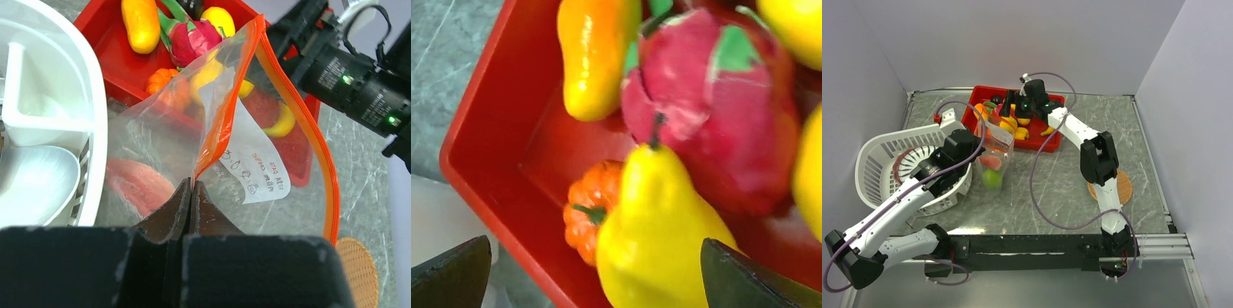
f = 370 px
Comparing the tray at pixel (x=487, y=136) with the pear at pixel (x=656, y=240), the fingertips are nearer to the pear.
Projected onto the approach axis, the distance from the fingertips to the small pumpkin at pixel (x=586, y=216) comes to 2.9 in.
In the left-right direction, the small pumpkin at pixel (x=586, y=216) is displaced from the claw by 0.4 in left.
